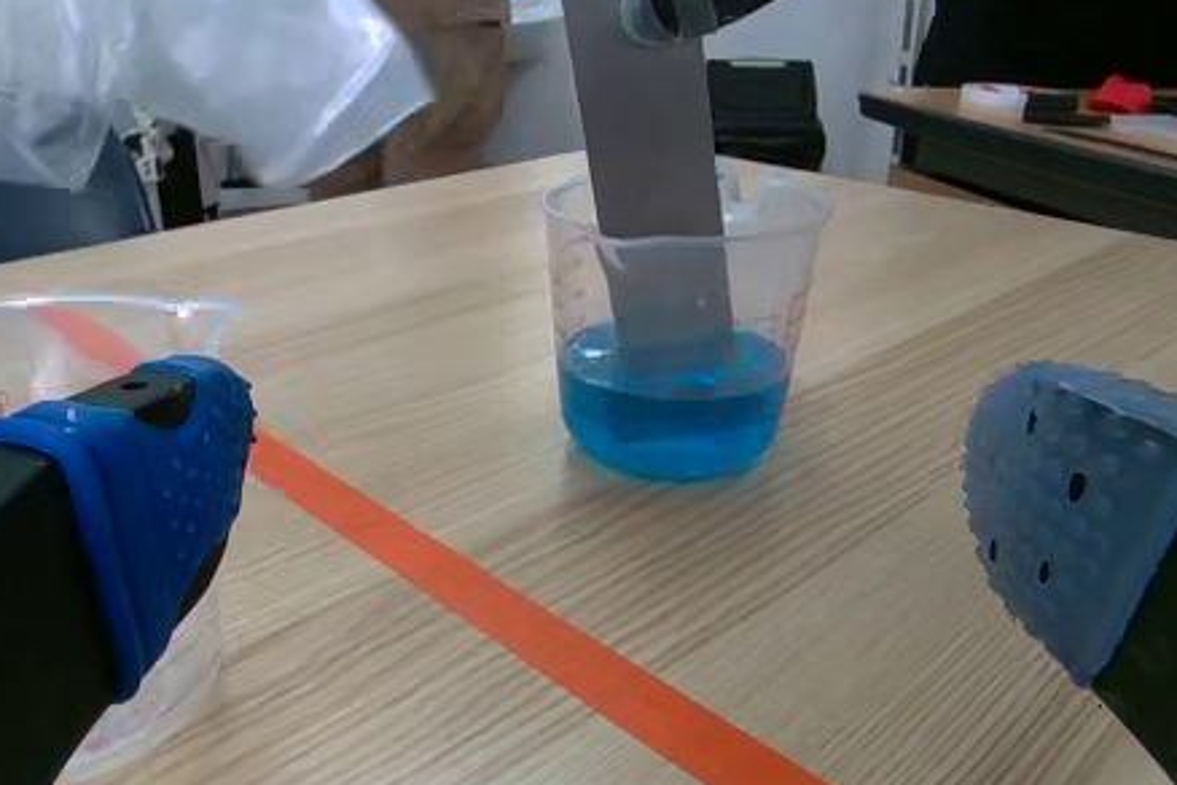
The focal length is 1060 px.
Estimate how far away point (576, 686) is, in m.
0.26
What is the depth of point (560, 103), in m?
2.83
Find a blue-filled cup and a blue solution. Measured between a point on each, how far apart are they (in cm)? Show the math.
Blue-filled cup: at (675, 329), depth ≈ 32.3 cm
Blue solution: at (681, 423), depth ≈ 33.9 cm
Difference across the image ≈ 2.9 cm
Depth difference = 33.9 - 32.3 = 1.6 cm
Total distance = sqrt(difference across the image^2 + depth difference^2) = sqrt(2.9^2 + 1.6^2) = 3.3 cm
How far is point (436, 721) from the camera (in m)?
0.25
